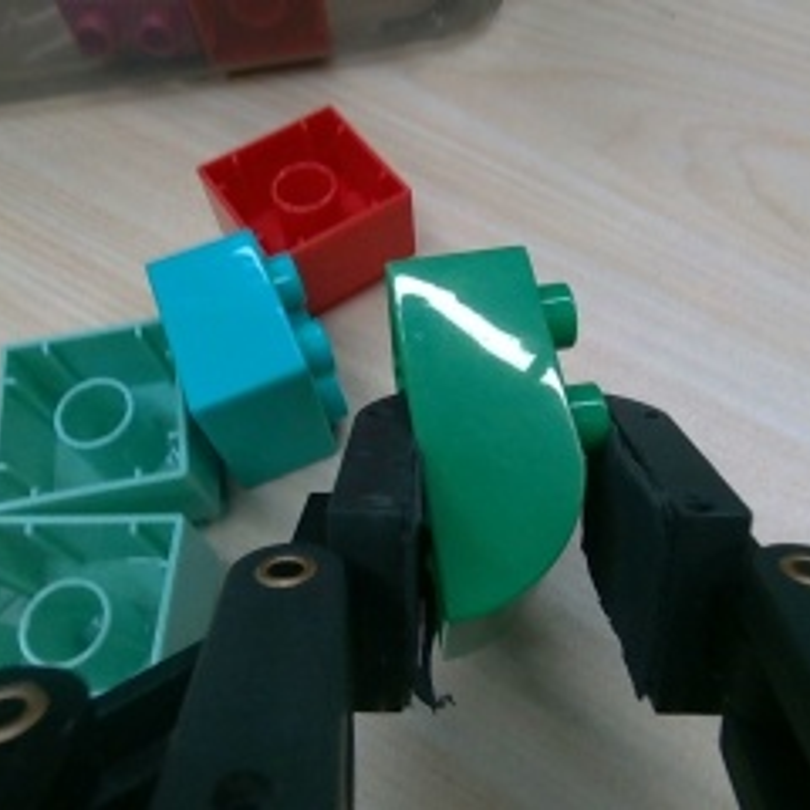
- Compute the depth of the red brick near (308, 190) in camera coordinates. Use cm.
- 15.1 centimetres
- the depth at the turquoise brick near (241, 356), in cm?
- 11.5 centimetres
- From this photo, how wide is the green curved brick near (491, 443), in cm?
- 2.4 centimetres
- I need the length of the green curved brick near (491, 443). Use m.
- 0.040 metres
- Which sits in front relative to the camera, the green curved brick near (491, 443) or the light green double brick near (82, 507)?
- the green curved brick
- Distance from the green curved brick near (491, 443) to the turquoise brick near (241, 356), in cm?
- 4.9 centimetres
